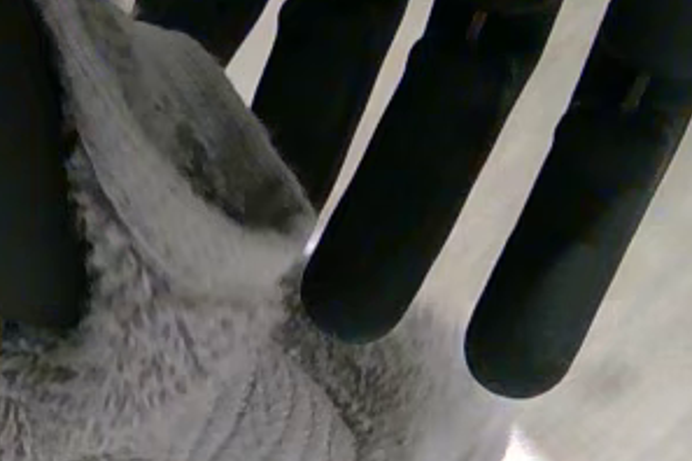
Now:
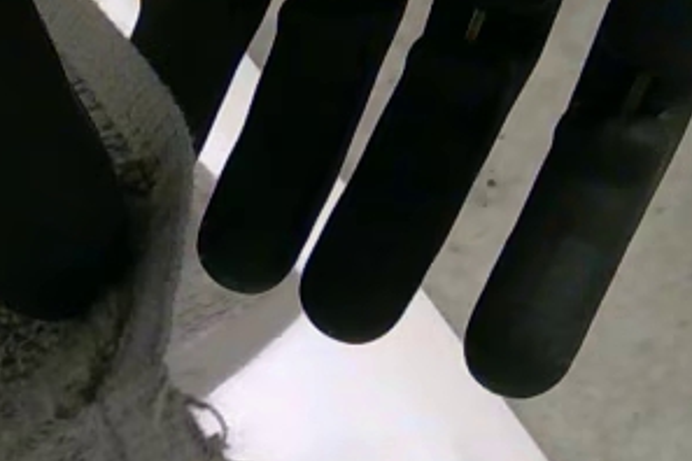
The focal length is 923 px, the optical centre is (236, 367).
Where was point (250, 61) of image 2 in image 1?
hidden
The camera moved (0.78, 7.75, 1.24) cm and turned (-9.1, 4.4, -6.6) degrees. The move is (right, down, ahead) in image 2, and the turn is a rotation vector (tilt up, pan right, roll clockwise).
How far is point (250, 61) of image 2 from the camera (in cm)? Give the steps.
Same point in image 1: hidden, so can't triangulate
Depth ≈ 64.6 cm
